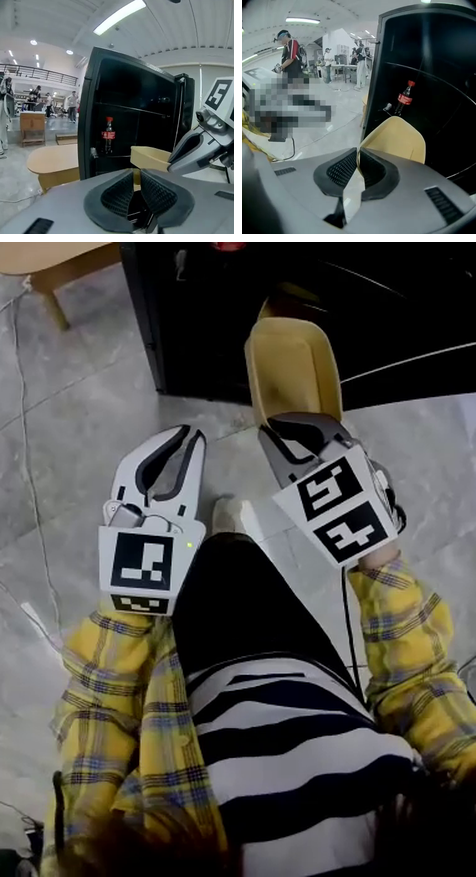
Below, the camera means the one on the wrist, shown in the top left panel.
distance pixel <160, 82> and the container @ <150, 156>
29.2 cm

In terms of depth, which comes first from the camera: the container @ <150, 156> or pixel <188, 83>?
the container @ <150, 156>

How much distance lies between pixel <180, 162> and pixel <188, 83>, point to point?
31.7 cm

